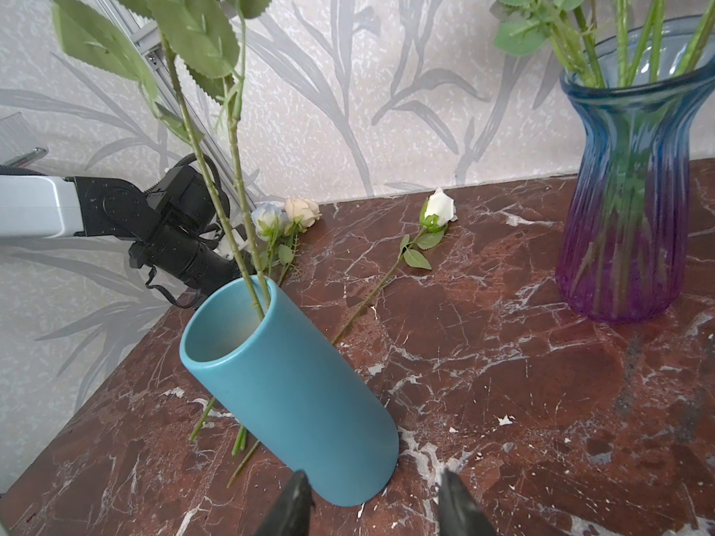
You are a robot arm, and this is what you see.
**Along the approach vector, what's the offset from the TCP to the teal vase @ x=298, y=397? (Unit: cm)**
10.5 cm

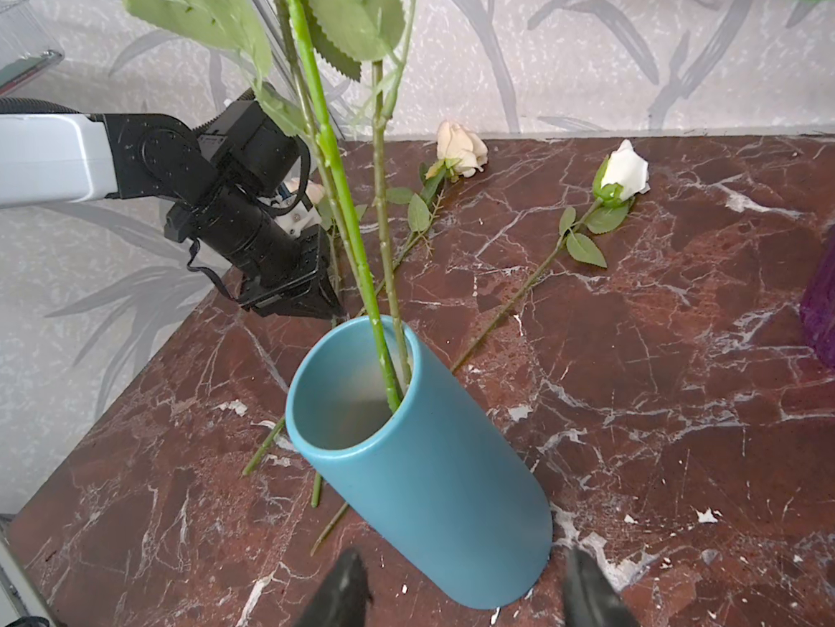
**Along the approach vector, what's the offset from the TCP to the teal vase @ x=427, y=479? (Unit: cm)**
10.2 cm

